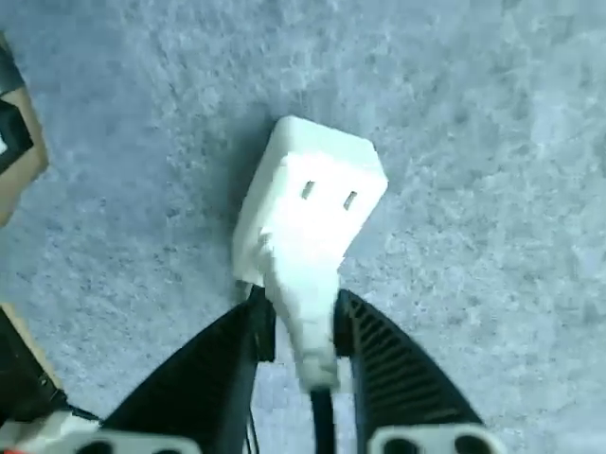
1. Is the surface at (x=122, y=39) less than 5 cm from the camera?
no
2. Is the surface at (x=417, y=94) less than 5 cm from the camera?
no
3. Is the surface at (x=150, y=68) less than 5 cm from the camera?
no
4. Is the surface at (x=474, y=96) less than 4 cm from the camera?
no
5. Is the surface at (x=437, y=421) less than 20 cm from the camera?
yes
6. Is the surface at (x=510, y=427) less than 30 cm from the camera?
yes
